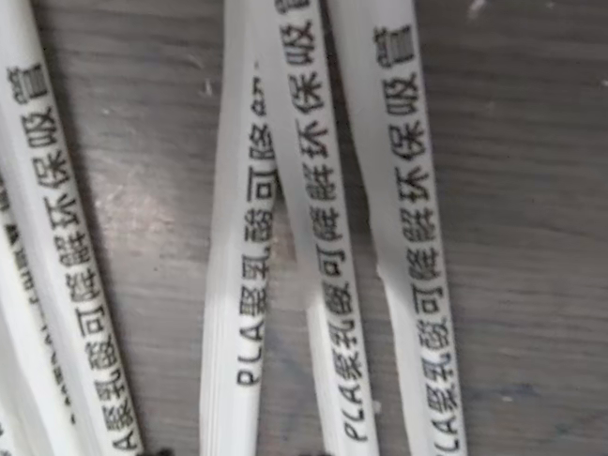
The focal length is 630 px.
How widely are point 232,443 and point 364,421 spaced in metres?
0.028

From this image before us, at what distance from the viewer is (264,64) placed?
9.9 cm

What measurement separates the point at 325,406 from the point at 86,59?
81 millimetres

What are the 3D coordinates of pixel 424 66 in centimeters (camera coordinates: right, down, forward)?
(2.0, -2.6, 10.5)

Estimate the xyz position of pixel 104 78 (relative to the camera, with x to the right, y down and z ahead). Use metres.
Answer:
(-0.035, -0.024, 0.104)

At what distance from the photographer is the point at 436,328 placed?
13.1cm

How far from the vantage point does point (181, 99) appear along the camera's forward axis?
107mm

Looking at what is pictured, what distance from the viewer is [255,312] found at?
0.126m

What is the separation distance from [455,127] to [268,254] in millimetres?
40

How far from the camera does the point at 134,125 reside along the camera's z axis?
109 millimetres

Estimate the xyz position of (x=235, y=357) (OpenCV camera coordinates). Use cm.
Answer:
(-1.4, 2.3, 13.0)

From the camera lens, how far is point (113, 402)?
5.22 inches

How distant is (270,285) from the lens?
0.412 feet

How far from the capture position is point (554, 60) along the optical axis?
105 millimetres

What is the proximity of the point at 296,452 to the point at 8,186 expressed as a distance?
8.2cm

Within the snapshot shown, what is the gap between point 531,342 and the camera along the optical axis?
0.134 meters

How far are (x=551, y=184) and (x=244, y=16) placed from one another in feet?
0.202

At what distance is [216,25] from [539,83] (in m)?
0.055
